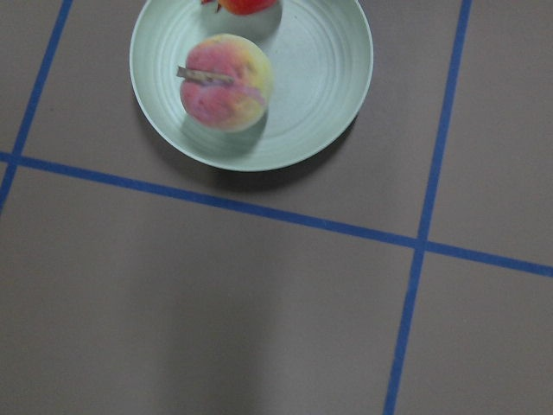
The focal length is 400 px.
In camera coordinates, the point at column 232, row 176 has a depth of 39.2 centimeters.
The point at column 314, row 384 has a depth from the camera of 36.8 centimeters.
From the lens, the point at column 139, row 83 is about 37.6 centimeters away.
